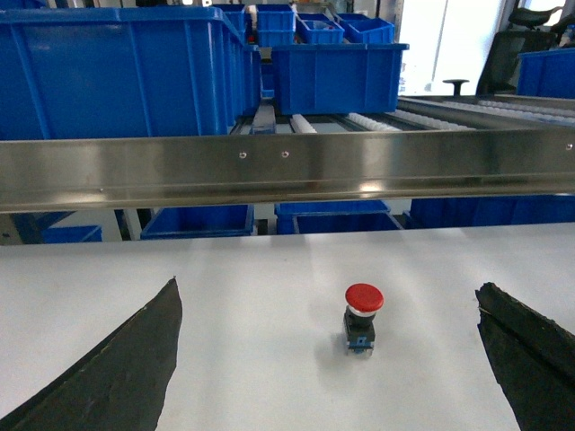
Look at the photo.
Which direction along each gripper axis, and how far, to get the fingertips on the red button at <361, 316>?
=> right by 0.058 m; down by 0.193 m; forward by 0.185 m
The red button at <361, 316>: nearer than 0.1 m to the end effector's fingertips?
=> no
